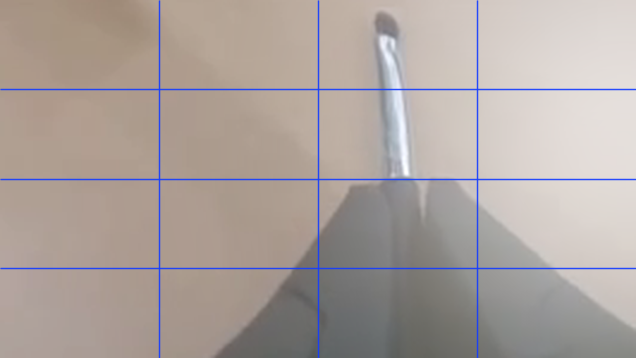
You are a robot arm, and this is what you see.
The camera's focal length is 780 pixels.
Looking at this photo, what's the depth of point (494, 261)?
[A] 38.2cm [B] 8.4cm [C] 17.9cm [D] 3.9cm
[B]
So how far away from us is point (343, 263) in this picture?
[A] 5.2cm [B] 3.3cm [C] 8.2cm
[C]
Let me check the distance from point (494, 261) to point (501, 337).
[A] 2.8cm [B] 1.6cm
[B]
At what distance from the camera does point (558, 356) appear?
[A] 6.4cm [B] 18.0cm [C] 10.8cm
[A]
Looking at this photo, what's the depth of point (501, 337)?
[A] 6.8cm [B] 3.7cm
[A]
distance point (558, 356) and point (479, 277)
1.6cm
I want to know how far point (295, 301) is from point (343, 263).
1.0cm
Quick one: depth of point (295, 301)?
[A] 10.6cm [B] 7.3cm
[B]
